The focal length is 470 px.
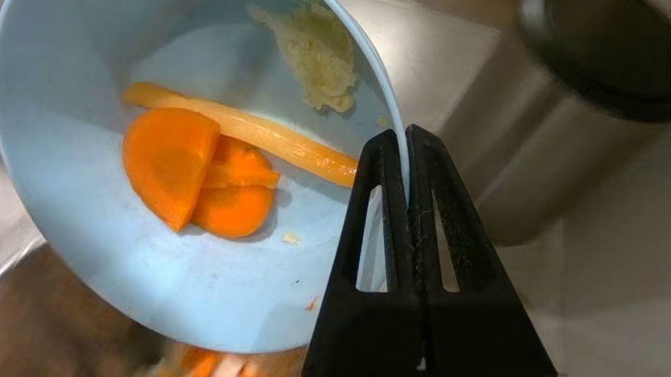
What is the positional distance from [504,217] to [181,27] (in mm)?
529

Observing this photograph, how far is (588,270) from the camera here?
60.0 cm

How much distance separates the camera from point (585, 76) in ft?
1.39

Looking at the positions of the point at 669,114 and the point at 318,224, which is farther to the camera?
the point at 669,114

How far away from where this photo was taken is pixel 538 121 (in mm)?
471

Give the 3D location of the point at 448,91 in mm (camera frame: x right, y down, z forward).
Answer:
(201, -173, 818)

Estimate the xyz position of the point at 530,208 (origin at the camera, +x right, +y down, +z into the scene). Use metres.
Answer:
(0.244, 0.025, 0.578)

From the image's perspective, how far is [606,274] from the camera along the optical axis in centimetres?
56.2

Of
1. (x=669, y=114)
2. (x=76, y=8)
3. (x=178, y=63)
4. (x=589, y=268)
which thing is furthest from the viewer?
(x=589, y=268)

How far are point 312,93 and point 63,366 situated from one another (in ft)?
1.03

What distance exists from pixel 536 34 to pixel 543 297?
373 millimetres

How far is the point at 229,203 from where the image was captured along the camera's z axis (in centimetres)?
18.0

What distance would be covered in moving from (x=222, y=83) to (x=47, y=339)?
0.852 feet

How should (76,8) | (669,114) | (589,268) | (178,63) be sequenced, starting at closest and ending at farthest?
(76,8), (178,63), (669,114), (589,268)

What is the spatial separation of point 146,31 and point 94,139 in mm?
42

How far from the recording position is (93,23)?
0.15 metres

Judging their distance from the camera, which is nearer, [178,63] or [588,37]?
[178,63]

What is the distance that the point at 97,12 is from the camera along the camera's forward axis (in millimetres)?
145

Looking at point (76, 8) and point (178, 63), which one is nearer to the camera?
point (76, 8)

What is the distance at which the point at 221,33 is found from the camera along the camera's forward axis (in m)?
0.16

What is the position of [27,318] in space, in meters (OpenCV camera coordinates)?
(-0.189, 0.080, 0.305)

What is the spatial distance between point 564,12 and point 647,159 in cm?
21.1

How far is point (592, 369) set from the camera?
0.56 m
